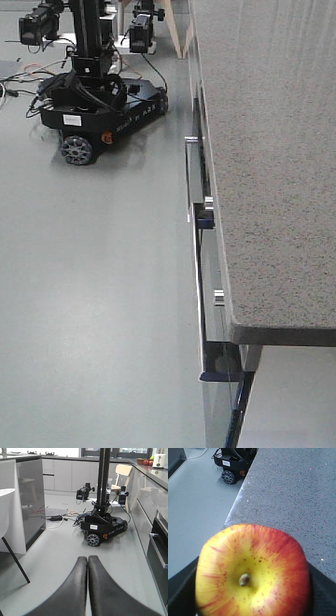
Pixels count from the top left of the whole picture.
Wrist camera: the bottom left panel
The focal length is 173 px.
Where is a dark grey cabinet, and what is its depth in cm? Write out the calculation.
Pixel: (29, 500)
Endpoints: (28, 461), (37, 538)
Span in pixels = √((37 - 28)² + (538 - 461)²) = 78 px
Actual span ≈ 87.3 cm
Distance = focal length · actual span / span in pixels = 173 · 87.3 / 78 = 193.6 cm
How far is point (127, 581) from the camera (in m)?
1.464
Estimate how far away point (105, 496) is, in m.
2.110
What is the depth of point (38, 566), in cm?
160.6
